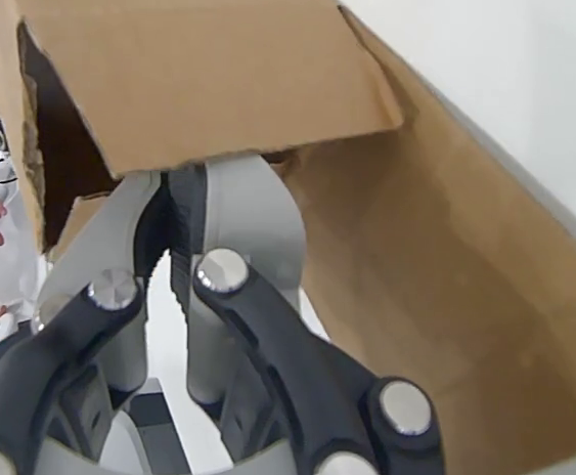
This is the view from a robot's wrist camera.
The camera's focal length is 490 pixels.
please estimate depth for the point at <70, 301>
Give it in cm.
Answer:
Roughly 8.2 centimetres
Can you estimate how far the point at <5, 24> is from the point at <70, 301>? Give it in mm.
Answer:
Roughly 64 millimetres
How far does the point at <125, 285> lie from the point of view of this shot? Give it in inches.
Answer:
Roughly 3.3 inches
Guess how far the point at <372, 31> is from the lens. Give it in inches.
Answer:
Roughly 4.4 inches
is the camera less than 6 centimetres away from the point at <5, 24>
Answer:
No
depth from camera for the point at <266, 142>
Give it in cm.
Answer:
Roughly 10.0 centimetres
